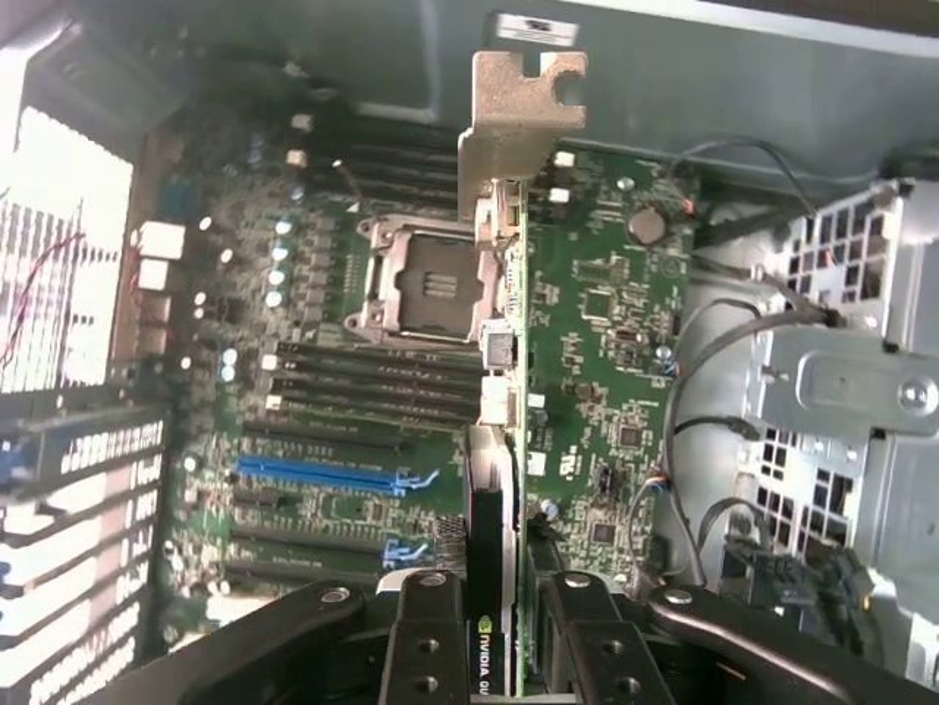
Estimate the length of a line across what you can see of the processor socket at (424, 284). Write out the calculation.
Real size ≈ 7.4 cm
Edges: (367, 275), (494, 295)
Size in the image = √((494 - 367)² + (295 - 275)²) = 129 px
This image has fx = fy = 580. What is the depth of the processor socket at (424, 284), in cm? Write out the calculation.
Depth = focal length · real size / size in the image = 580 · 7.4 / 129 = 33.3 cm
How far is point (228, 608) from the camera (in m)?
0.32
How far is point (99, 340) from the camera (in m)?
0.29
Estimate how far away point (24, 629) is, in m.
0.23
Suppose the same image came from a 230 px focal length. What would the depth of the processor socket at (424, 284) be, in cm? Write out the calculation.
Depth = focal length · real size / size in the image = 230 · 7.4 / 129 = 13.2 cm
